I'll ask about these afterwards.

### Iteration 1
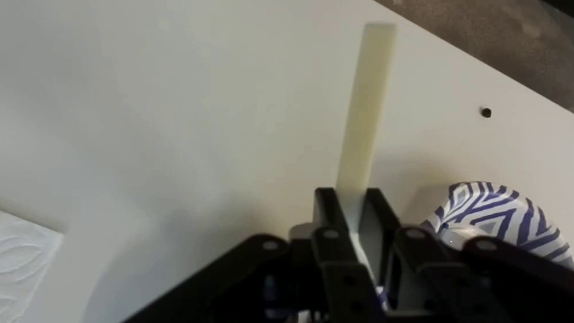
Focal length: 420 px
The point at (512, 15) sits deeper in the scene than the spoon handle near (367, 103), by 171.8 centimeters.
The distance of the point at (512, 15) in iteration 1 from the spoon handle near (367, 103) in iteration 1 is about 204.3 centimeters.
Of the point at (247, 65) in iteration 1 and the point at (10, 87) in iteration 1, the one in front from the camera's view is the point at (10, 87) in iteration 1.

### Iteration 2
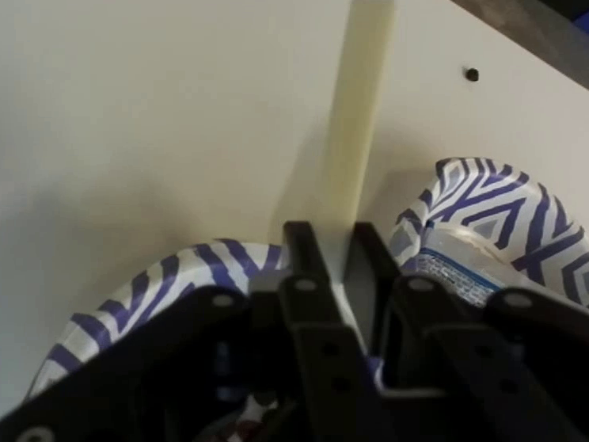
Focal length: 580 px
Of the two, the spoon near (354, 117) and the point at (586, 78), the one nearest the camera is the spoon near (354, 117).
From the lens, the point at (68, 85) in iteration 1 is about 23.9 centimeters away.
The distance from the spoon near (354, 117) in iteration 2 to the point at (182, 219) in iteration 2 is 9.6 centimeters.
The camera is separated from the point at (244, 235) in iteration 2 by 23.9 centimeters.
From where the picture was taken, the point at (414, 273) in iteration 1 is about 10.9 centimeters away.
